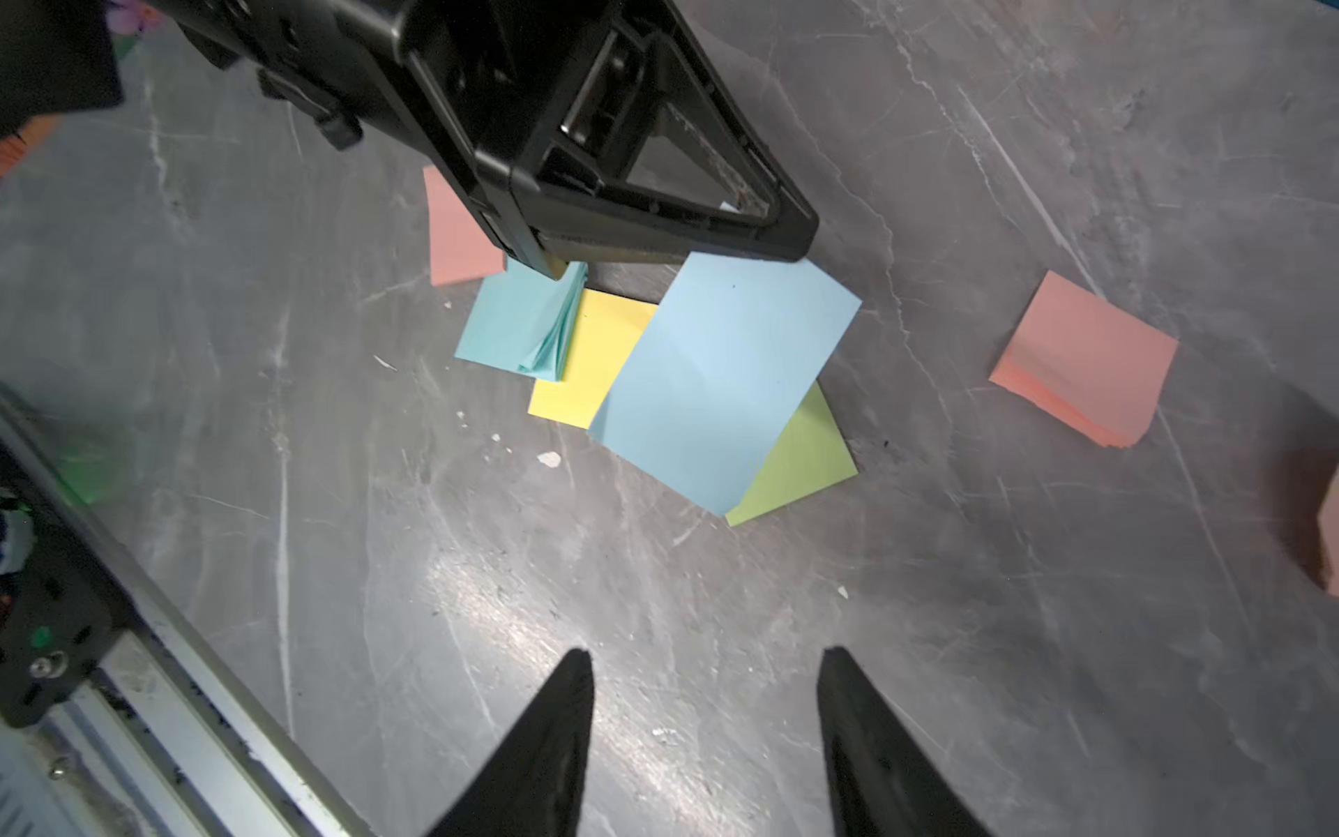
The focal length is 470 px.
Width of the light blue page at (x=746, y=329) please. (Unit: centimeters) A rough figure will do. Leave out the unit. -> 5
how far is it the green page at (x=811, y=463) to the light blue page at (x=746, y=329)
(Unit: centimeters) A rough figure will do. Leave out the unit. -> 14
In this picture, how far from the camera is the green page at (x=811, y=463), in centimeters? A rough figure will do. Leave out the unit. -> 26
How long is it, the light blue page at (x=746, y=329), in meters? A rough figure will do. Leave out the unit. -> 0.07
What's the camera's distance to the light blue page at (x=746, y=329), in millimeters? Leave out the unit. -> 139
